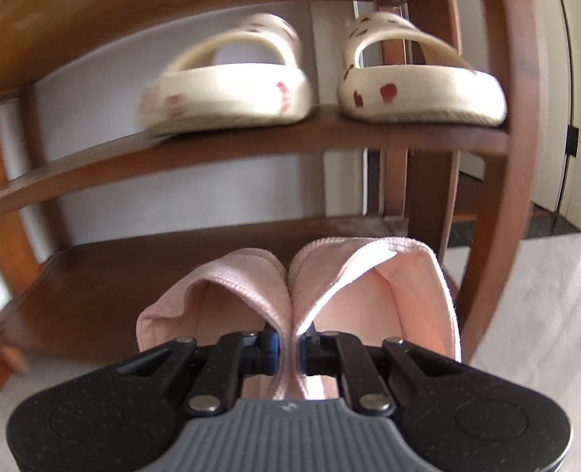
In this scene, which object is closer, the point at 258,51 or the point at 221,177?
the point at 258,51

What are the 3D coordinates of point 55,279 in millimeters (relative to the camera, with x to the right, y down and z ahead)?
(-442, 73, 407)

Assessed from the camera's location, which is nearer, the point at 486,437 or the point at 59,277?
the point at 486,437

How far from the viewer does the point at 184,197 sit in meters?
0.446

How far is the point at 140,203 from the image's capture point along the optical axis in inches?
17.41

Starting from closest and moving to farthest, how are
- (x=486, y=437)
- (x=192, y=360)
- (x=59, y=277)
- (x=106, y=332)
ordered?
(x=486, y=437)
(x=192, y=360)
(x=106, y=332)
(x=59, y=277)

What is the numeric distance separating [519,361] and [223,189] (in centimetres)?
54.3

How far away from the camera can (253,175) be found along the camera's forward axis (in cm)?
43.7

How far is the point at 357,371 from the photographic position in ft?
0.222

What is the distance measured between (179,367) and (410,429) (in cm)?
5.8

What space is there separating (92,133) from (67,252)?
0.254 m

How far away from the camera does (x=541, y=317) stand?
0.374 meters

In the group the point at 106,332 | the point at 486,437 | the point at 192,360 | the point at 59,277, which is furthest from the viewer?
the point at 59,277

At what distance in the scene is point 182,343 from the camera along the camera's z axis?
0.081m

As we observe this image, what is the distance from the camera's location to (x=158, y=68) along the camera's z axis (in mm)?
339

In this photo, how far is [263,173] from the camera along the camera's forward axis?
436mm

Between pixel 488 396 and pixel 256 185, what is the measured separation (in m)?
0.426

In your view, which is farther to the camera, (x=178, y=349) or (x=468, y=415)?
(x=178, y=349)

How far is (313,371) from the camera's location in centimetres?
9.0

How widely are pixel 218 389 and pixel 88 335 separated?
1.223ft

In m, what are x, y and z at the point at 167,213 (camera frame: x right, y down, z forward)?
(-0.206, -0.040, 0.456)

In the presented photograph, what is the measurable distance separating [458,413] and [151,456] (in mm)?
64

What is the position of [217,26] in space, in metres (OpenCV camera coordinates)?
(-0.103, -0.296, 0.321)
